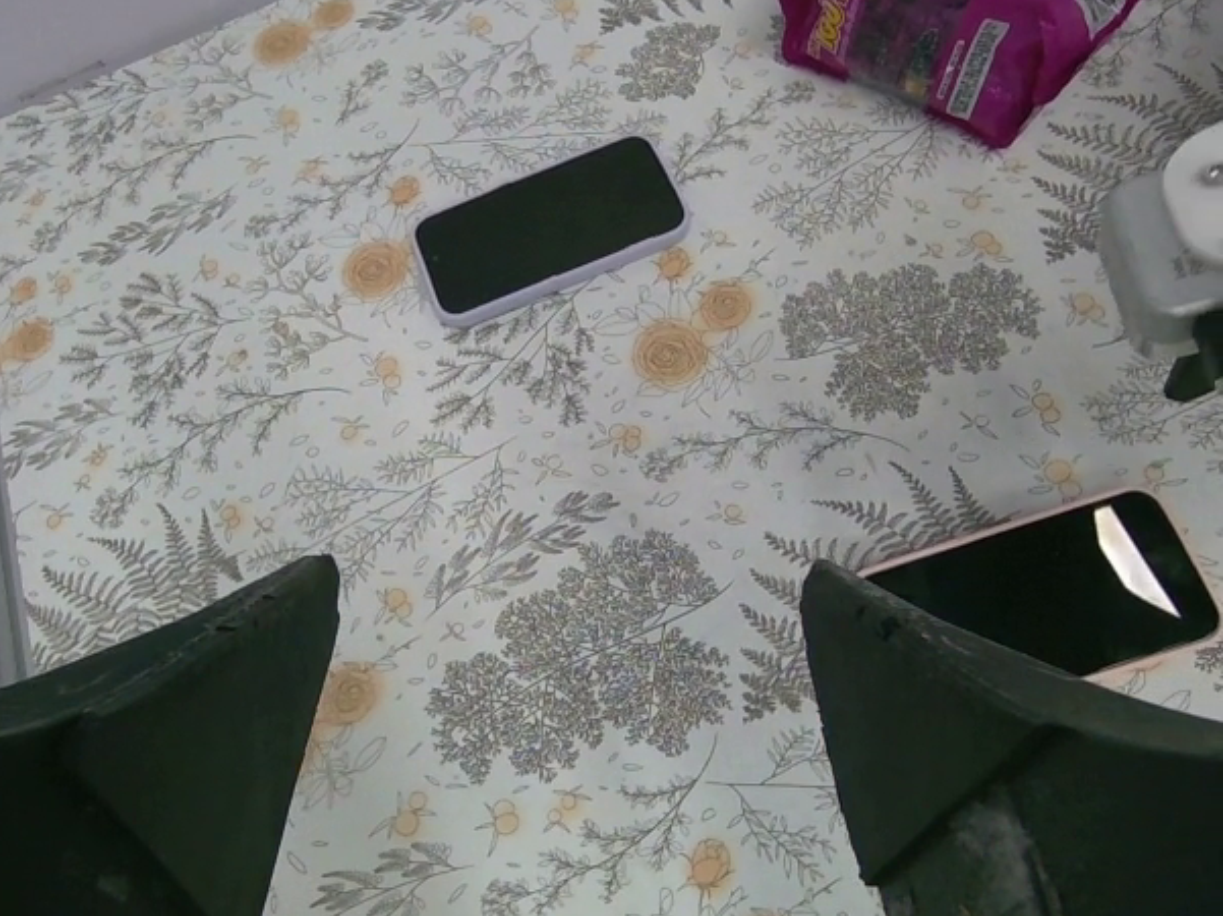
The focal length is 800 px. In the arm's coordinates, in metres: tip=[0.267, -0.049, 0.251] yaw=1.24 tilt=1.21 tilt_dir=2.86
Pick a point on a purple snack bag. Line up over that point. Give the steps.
Purple snack bag: pixel (959, 39)
Spot straight below the gripper: (639, 684)
Gap right in the image ≈ 0.174 m
Gap up in the image ≈ 0.313 m
Image right, in the arm's axes = (cos(yaw), sin(yaw)) = (cos(1.24), sin(1.24)) = (0.325, 0.946)
Image up, in the arm's axes = (-sin(yaw), cos(yaw)) = (-0.946, 0.325)
Move = gap right × image right + gap up × image up = 0.174 × (0.325, 0.946) + 0.313 × (-0.946, 0.325) = (-0.240, 0.266) m
Target = tip + move = (0.267, -0.049) + (-0.240, 0.266) = (0.027, 0.217) m
Distance to move = √((-0.240)² + 0.266²) = 0.358 m
Lined up before the move (within 0.02 m)? 0.358 ≥ 0.02, so no
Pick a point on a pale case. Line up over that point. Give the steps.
Pale case: pixel (552, 226)
Spot straight below the gripper: (639, 684)
Gap right in the image ≈ -0.043 m
Gap up in the image ≈ 0.248 m
Image right, in the arm's axes = (cos(yaw), sin(yaw)) = (cos(1.24), sin(1.24)) = (0.325, 0.946)
Image up, in the arm's axes = (-sin(yaw), cos(yaw)) = (-0.946, 0.325)
Move = gap right × image right + gap up × image up = -0.043 × (0.325, 0.946) + 0.248 × (-0.946, 0.325) = (-0.249, 0.040) m
Target = tip + move = (0.267, -0.049) + (-0.249, 0.040) = (0.018, -0.009) m
Distance to move = √((-0.249)² + 0.040²) = 0.252 m
Lined up before the move (within 0.02 m)? 0.252 ≥ 0.02, so no
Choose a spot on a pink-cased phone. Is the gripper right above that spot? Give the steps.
Pink-cased phone: pixel (1051, 585)
Spot straight below the gripper: (639, 684)
Gap right in the image ≈ 0.187 m
Gap up in the image ≈ 0.041 m
Image right, in the arm's axes = (cos(yaw), sin(yaw)) = (cos(1.24), sin(1.24)) = (0.325, 0.946)
Image up, in the arm's axes = (-sin(yaw), cos(yaw)) = (-0.946, 0.325)
Move = gap right × image right + gap up × image up = 0.187 × (0.325, 0.946) + 0.041 × (-0.946, 0.325) = (0.022, 0.190) m
Target = tip + move = (0.267, -0.049) + (0.022, 0.190) = (0.289, 0.141) m
Distance to move = √(0.022² + 0.190²) = 0.191 m
Lined up (within 0.02 m)? 0.191 ≥ 0.02, so no
